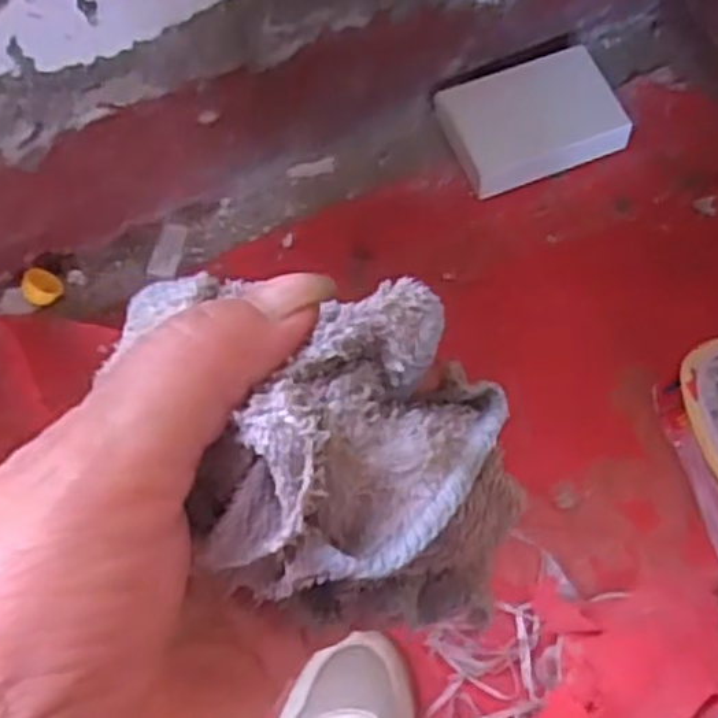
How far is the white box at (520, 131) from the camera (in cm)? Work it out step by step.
Edges: (451, 148), (613, 91)
True size ≈ 15.9 cm
Size in pixels = sqrt((613 - 451)^2 + (148 - 91)^2) = 172 px
Focal length ≈ 900 px
Depth = focal length * true size / size in pixels = 900 * 15.9 / 172 = 83.2 cm
